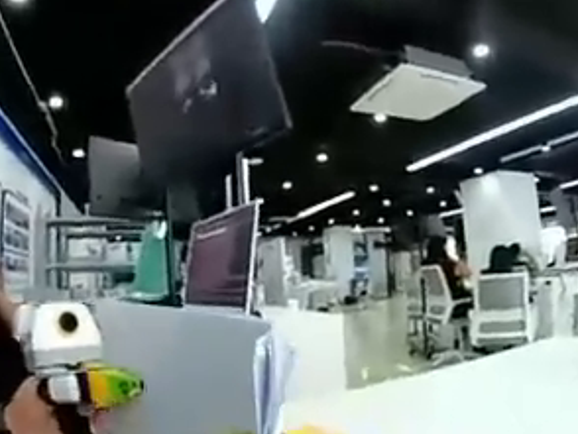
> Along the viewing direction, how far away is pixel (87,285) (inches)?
About 192.2 in.
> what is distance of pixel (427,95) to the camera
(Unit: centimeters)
About 332.6 cm.
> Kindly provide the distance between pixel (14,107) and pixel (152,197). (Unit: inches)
About 101.1 in.
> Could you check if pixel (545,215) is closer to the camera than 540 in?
Yes.
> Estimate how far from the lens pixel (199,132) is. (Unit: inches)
About 37.3 in.
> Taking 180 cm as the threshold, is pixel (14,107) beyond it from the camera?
Yes.
